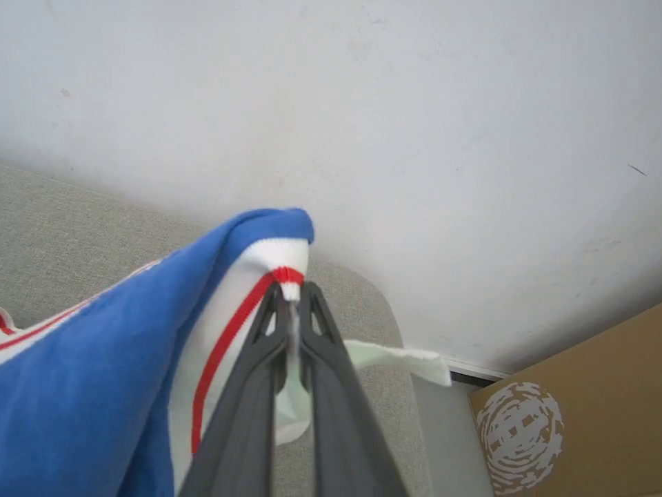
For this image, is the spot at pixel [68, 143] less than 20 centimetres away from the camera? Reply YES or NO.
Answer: NO
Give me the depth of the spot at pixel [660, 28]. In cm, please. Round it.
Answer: 33 centimetres
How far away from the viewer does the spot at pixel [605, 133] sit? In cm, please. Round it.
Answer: 41 centimetres
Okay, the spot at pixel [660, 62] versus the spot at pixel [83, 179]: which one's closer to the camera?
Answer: The spot at pixel [660, 62]
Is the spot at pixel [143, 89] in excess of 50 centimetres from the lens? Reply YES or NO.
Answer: NO
